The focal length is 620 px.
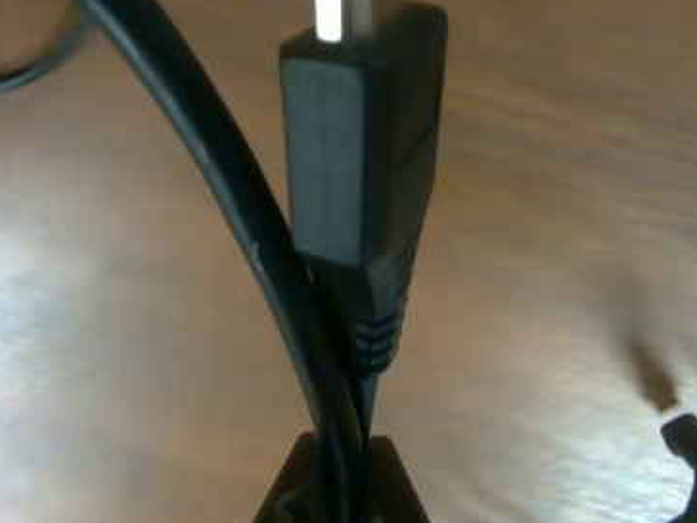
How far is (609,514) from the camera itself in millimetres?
283

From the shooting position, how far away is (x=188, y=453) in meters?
0.299

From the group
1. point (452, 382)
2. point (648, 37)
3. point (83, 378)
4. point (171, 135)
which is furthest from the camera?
point (83, 378)

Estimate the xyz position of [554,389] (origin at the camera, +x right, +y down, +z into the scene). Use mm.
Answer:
(87, 54, 263)

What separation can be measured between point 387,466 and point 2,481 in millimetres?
312

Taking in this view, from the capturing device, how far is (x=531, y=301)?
250mm

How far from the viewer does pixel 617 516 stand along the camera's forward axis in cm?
28.3

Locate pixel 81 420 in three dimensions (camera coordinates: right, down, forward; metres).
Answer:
(-0.128, 0.076, 0.299)

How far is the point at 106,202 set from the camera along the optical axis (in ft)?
0.841

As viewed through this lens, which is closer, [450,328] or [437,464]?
[450,328]

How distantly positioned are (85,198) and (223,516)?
168mm

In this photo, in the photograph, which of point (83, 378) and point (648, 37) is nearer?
point (648, 37)

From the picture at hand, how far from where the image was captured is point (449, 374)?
26.7cm

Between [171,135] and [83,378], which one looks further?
[83,378]

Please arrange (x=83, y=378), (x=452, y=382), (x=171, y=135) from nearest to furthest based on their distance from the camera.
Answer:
(x=171, y=135)
(x=452, y=382)
(x=83, y=378)

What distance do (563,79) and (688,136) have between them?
0.164ft

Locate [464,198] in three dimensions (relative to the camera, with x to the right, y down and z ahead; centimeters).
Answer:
(4.5, -2.4, 23.8)

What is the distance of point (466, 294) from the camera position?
25.2cm

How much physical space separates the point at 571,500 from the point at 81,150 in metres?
0.262

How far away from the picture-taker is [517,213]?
0.779 ft

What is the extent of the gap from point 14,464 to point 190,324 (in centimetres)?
13.1

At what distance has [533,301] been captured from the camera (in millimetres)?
250

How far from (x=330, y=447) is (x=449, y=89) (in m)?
0.170
